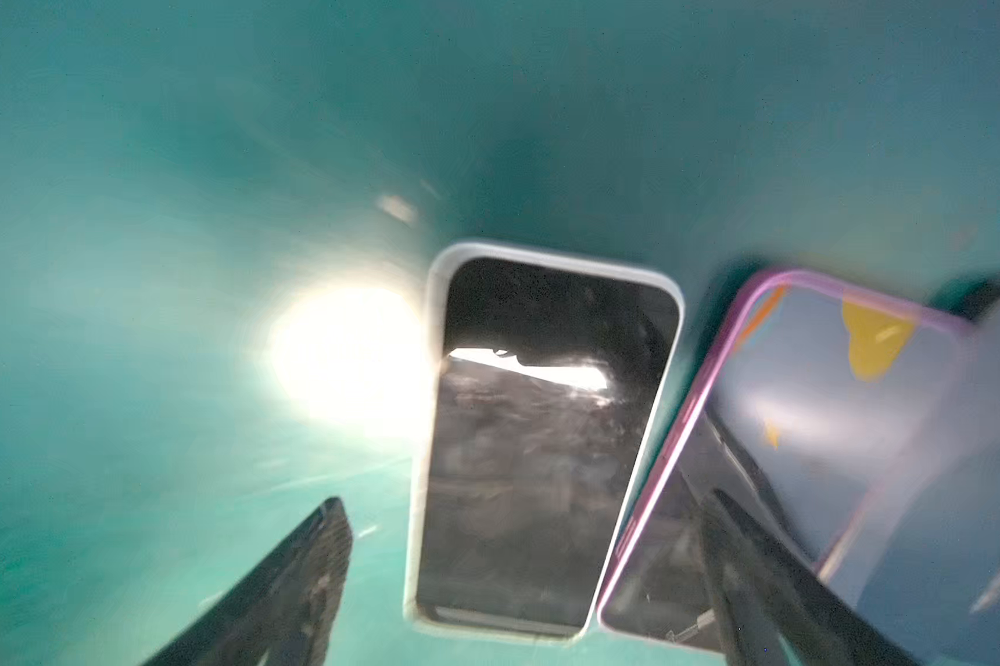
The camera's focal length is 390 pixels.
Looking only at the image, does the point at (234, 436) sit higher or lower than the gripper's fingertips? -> In the image, the point at (234, 436) appears higher than the gripper's fingertips.
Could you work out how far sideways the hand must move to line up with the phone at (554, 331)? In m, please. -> From here, 0.013m right.
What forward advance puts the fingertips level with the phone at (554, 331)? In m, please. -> About 0.042m, forward only.
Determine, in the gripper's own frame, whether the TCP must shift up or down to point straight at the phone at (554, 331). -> It's up in the gripper's frame.
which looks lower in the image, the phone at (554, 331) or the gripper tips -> In the image, the gripper tips appear lower than the phone at (554, 331).
